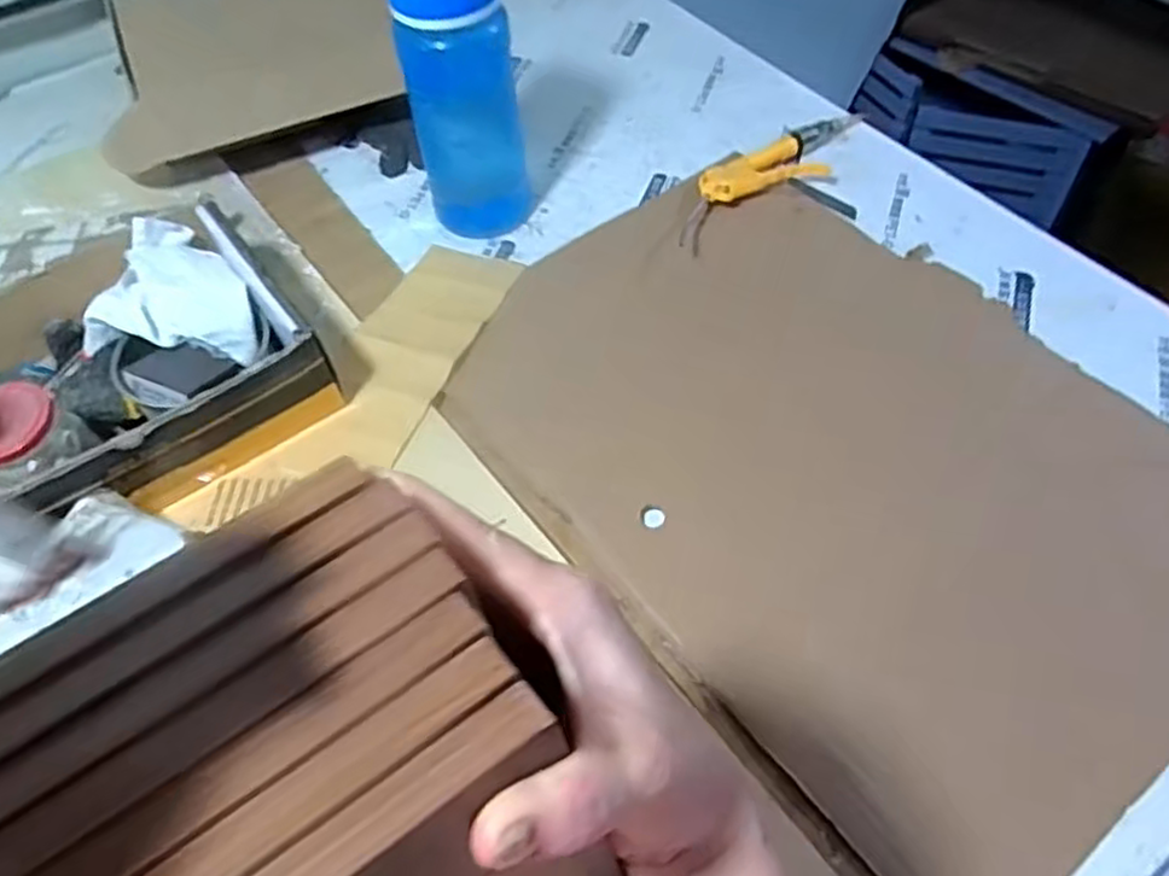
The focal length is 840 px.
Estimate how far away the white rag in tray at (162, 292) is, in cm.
71.3
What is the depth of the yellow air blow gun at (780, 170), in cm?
87.4
